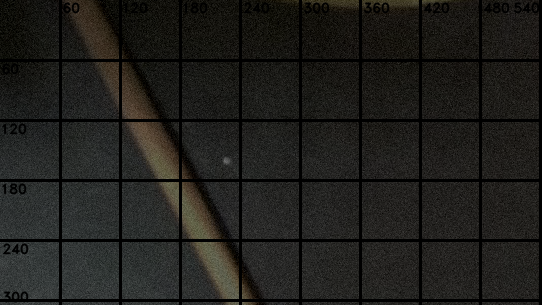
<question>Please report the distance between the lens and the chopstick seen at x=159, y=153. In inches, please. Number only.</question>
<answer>5.6</answer>
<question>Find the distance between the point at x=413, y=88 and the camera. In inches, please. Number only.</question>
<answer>6.1</answer>
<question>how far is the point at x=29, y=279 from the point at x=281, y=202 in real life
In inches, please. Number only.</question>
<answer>2.4</answer>
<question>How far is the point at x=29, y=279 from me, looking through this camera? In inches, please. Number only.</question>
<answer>5.7</answer>
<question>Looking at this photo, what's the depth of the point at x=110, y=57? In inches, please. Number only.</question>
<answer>5.2</answer>
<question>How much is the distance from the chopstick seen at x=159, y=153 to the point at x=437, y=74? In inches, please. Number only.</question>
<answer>2.6</answer>
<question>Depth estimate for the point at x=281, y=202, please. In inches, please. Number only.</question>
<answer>6.1</answer>
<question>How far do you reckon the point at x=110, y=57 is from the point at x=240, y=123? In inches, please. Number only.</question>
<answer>1.3</answer>
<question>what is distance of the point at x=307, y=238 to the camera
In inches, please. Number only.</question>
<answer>6.3</answer>
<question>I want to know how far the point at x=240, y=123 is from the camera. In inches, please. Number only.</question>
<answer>5.8</answer>
